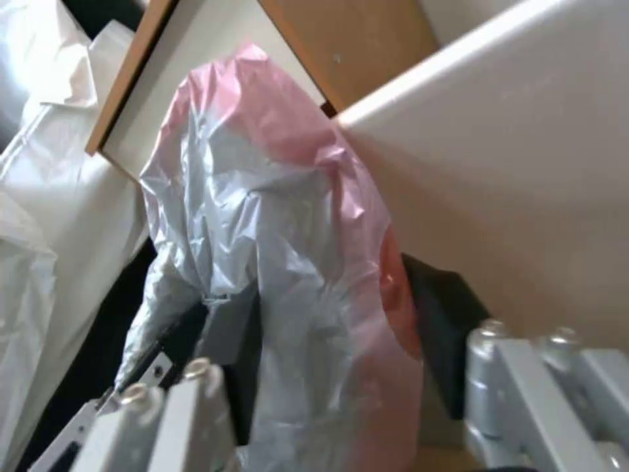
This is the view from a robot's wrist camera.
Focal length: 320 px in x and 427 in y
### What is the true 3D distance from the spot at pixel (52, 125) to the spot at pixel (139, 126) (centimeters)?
Approx. 23 cm.

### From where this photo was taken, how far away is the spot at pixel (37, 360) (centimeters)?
Approx. 44 cm.

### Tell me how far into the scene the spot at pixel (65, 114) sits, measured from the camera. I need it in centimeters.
Approx. 55 cm.

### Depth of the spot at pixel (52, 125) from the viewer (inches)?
Approx. 21 in.

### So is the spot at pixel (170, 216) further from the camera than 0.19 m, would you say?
No.

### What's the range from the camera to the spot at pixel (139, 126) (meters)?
Approx. 0.43 m.

